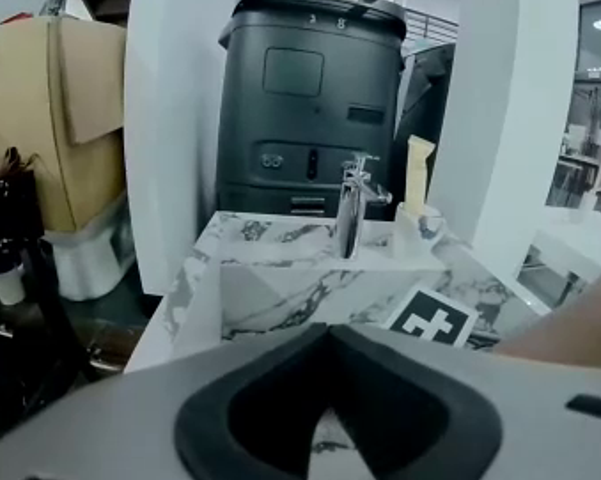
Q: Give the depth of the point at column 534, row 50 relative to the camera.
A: About 0.333 metres
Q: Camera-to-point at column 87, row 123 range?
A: About 0.461 metres
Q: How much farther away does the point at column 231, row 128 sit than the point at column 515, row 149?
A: About 0.274 metres
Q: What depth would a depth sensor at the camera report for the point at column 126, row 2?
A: About 1.471 metres
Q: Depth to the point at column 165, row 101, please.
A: About 0.616 metres
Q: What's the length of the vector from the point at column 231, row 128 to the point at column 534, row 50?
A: About 0.768 metres
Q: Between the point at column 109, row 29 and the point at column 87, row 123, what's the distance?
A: About 0.234 metres
